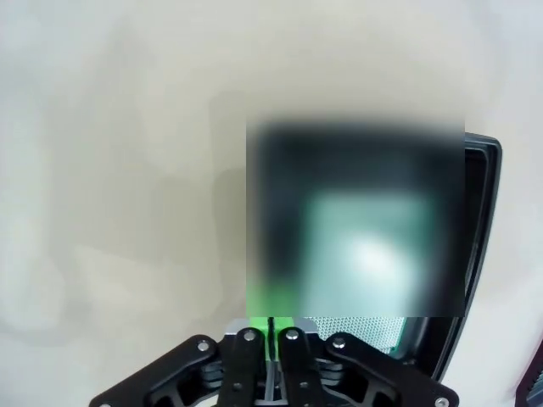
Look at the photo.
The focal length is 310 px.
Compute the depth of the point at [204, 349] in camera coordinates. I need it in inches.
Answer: 3.8
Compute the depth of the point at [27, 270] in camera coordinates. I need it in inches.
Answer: 6.8
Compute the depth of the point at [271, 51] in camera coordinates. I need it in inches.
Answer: 5.7
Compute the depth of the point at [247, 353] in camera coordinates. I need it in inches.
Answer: 3.8
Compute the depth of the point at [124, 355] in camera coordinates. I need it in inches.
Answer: 7.7
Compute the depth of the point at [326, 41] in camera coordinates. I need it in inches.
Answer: 5.6
